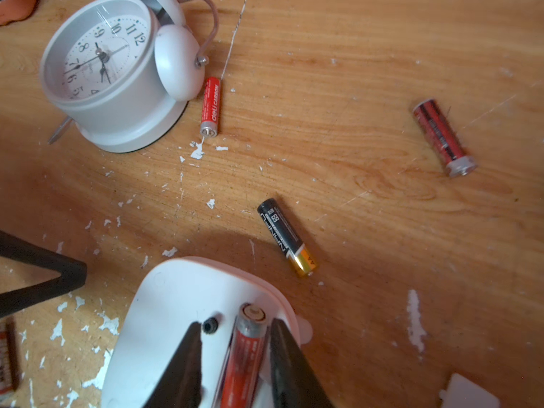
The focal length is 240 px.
What's the left-right, up-down, front-back correction to get the jaws on the red battery at <459, 163>? [mm]
126 mm to the right; 42 mm up; 70 mm forward

What's the left-right, up-down, front-back correction to get the jaws on the white alarm at <120, 99>? [mm]
85 mm to the left; 69 mm up; 119 mm forward

Does reaching the black-and-gold battery at <292, 245> mean moving the hand left or right?
right

How far is the black-and-gold battery at <292, 245> from where the picture was taken? [mm]
around 144 mm

